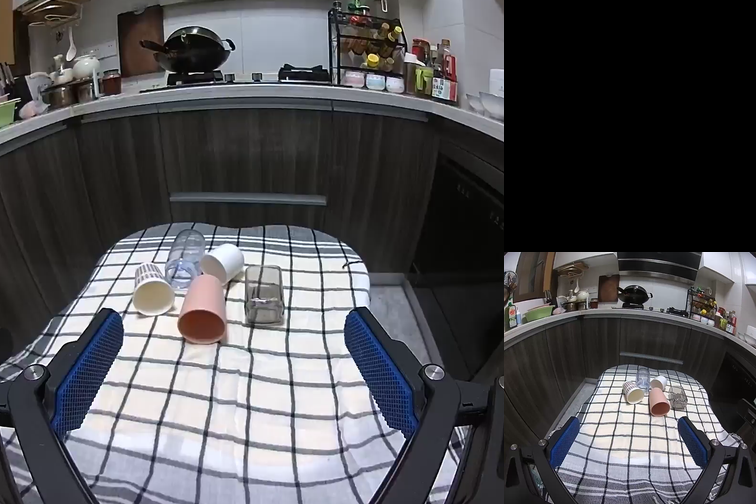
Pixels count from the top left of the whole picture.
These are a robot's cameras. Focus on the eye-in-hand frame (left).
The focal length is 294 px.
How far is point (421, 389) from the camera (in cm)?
6.1
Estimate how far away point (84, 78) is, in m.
1.28
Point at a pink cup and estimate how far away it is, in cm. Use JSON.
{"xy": [203, 307], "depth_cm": 41.3}
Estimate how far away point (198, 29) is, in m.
0.97
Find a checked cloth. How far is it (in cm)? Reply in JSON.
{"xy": [229, 403], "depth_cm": 34.3}
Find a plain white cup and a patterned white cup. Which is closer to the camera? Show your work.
Plain white cup: pixel (224, 262), depth ~ 53.5 cm
Patterned white cup: pixel (153, 291), depth ~ 48.6 cm
Depths: 48.6 < 53.5
Answer: patterned white cup
